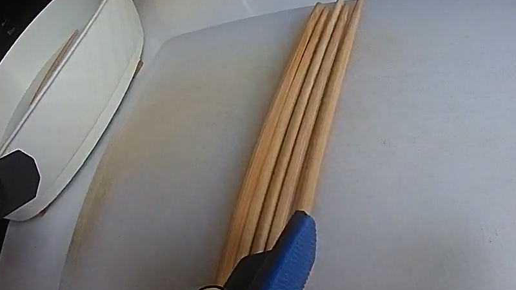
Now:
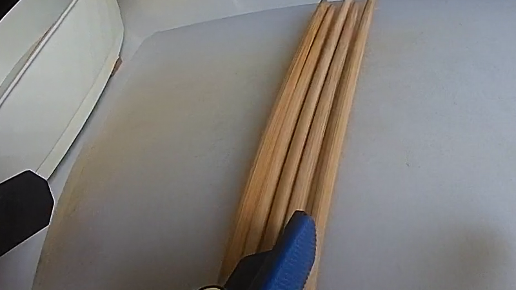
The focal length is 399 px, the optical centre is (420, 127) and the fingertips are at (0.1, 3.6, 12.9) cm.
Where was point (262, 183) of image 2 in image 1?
[258, 176]
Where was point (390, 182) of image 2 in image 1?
[367, 168]
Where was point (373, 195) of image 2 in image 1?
[353, 180]
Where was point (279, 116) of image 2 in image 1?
[276, 113]
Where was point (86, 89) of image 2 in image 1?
[111, 89]
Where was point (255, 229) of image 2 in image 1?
[250, 221]
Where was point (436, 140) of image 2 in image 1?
[410, 129]
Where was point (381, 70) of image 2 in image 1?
[365, 65]
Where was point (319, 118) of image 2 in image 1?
[309, 114]
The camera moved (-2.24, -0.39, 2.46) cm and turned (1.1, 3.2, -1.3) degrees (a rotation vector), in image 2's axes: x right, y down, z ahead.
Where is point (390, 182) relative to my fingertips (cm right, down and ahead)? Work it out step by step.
In image 1: (367, 168)
Lens distortion: small
With the camera's turn undone = (367, 168) rotated by (-1.1, -3.2, 1.3) degrees = (343, 175)
Parallax in x = 343 - 390 = -47 px
Pixels from centre = 343 - 420 = -77 px
Depth = (focal length * move right - pixels from centre * move ahead) / parallax = (399 * (-2.24) - (-77) * 2.46) / (-47) = (-893.76 - (-189.42)) / (-47) = -704.34 / (-47) = 15.0 cm
Right of the camera = (x - centre x) * depth / focal length = (390 - 420) * 15.0 / 399 = -1.1 cm
Down from the camera = (y - centre y) * depth / focal length = (182 - 127) * 15.0 / 399 = 2.1 cm
Offset = (right, down, depth) - fingertips = (-1.1, 2.1, 15.0) - (0.1, 3.6, 12.9) = (-1.2, -1.5, 2.1) cm
If I closed now, would that point be between the fingertips? no
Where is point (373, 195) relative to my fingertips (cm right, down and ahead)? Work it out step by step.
In image 1: (353, 180)
Lens distortion: small
With the camera's turn undone = (353, 180) rotated by (-1.1, -3.2, 1.3) degrees = (328, 187)
Parallax in x = 328 - 373 = -45 px
Pixels from centre = 328 - 420 = -92 px
Depth = (focal length * move right - pixels from centre * move ahead) / parallax = (399 * (-2.24) - (-92) * 2.46) / (-45) = (-893.76 - (-226.32)) / (-45) = -667.44 / (-45) = 14.8 cm
Right of the camera = (x - centre x) * depth / focal length = (373 - 420) * 14.8 / 399 = -1.7 cm
Down from the camera = (y - centre y) * depth / focal length = (195 - 127) * 14.8 / 399 = 2.5 cm
Offset = (right, down, depth) - fingertips = (-1.7, 2.5, 14.8) - (0.1, 3.6, 12.9) = (-1.8, -1.1, 1.9) cm
If I closed now, would that point be between the fingertips? no
